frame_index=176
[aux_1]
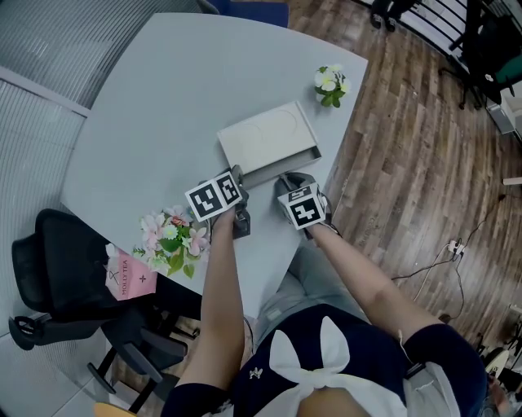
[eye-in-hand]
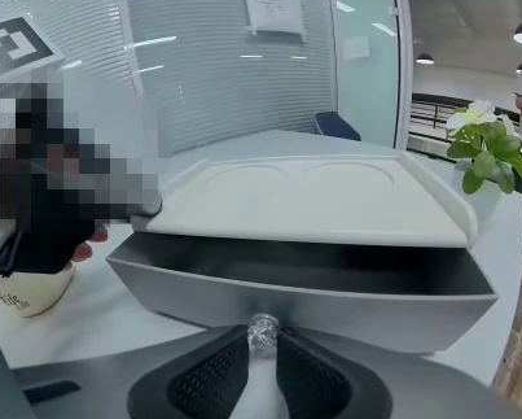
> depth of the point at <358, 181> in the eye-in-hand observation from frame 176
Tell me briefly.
That's 156mm.
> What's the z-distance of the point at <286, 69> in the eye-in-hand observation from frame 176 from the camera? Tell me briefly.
It's about 944mm away.
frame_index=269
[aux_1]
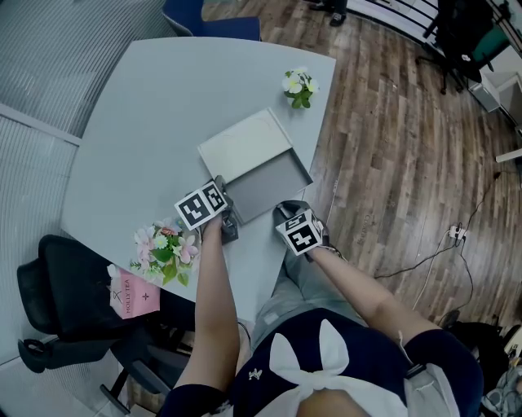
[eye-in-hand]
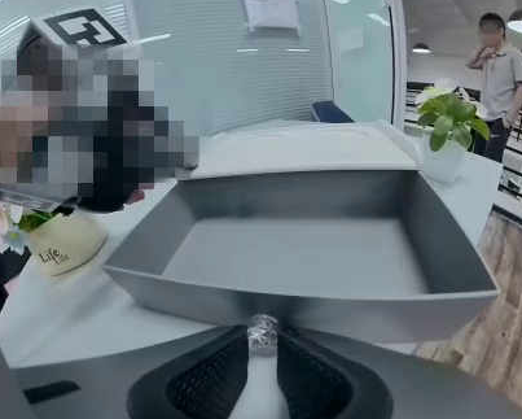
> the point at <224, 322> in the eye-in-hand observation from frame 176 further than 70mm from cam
Yep
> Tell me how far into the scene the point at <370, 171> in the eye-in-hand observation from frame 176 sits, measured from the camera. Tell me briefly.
Close to 170mm.
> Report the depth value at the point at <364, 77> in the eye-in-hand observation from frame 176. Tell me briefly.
Approximately 1388mm.
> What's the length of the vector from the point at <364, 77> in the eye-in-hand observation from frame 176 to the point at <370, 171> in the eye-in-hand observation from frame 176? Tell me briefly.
It's about 1793mm.
